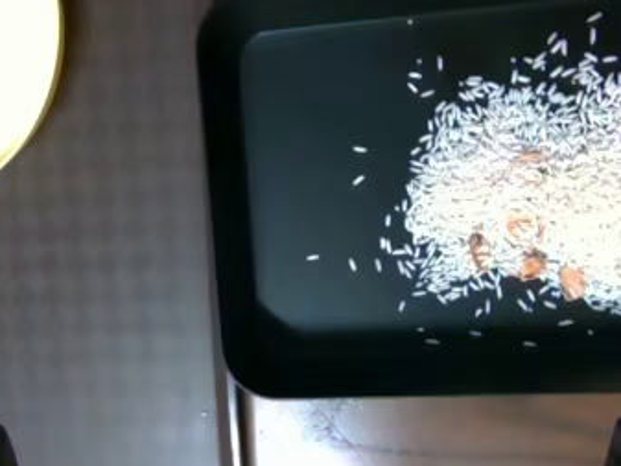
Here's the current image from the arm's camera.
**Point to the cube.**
Not in the image.

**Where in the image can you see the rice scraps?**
column 562, row 185

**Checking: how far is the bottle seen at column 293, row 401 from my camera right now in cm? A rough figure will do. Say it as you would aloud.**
No bottle in this image.

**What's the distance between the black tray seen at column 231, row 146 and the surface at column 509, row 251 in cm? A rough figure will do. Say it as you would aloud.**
Fifteen centimetres.

